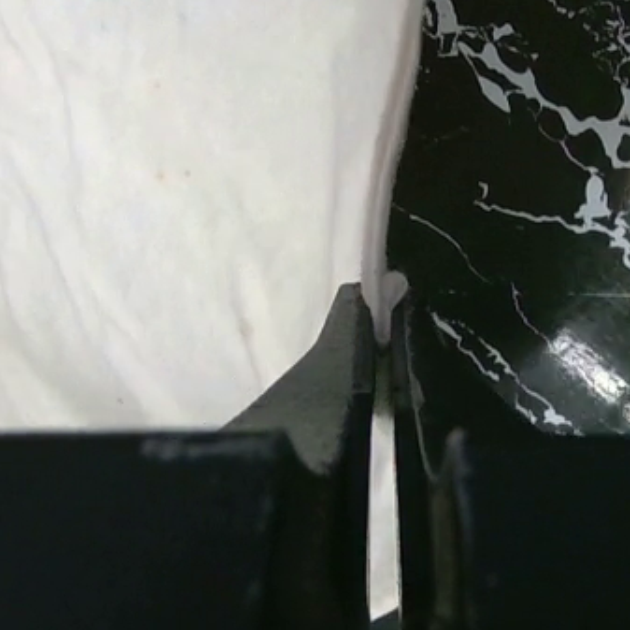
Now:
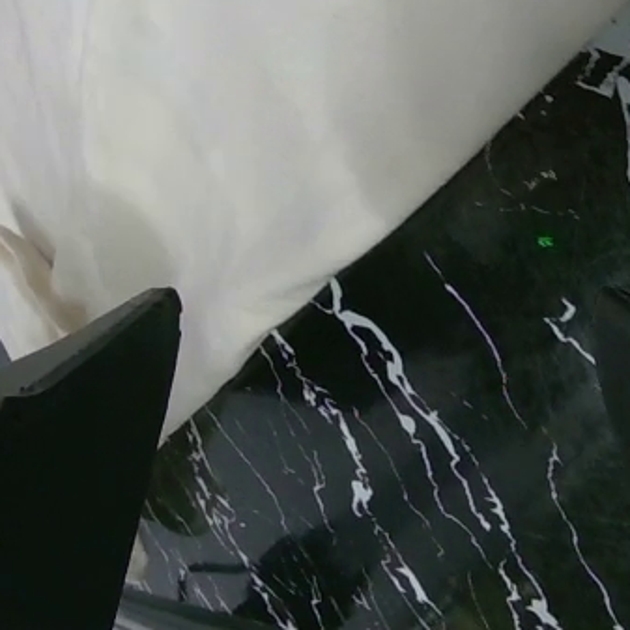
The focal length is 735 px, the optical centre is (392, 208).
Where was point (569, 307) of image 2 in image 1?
[484, 186]
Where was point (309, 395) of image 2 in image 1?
hidden
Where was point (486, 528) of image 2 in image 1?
[496, 378]
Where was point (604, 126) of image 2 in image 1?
[461, 71]
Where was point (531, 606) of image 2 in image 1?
[545, 419]
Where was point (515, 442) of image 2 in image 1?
[489, 299]
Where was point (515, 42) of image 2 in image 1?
[398, 47]
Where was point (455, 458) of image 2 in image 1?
[458, 340]
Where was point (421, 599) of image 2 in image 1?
hidden
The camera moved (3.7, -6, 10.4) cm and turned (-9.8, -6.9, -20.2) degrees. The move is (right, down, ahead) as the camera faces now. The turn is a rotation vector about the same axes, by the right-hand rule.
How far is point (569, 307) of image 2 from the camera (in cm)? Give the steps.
Match in image 1: (484, 186)
Lens distortion: small
Corrected for the turn = (484, 186) rotated by (9.8, 6.9, 20.2) degrees = (601, 110)
Disparity in y = 110 - 307 = -197 px
Pixels from centre = 110 - 208 = -98 px
Depth = (focal length * move down - pixels from centre * move ahead) / disparity = (735 * (-6) - (-98) * 10.4) / (-197) = (-4410 - (-1019.2)) / (-197) = -3390.8 / (-197) = 17.2 cm
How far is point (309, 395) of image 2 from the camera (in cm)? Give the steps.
Match in image 1: hidden, so can't triangulate
Depth ~ 27.6 cm
